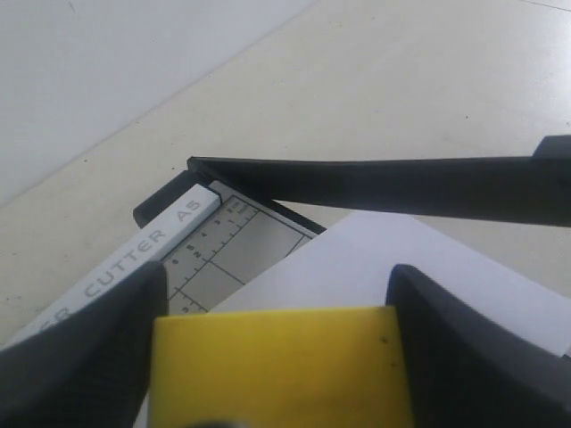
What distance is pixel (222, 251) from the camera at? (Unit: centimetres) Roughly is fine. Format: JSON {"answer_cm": 22}
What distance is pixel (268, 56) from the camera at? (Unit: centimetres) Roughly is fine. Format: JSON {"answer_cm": 43}
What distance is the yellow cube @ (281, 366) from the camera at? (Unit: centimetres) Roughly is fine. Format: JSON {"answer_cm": 9}
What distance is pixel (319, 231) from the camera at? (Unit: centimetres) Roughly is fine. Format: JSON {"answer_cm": 23}
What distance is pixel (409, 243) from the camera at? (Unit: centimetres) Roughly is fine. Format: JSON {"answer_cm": 22}
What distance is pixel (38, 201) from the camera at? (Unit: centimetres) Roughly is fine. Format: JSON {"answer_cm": 31}
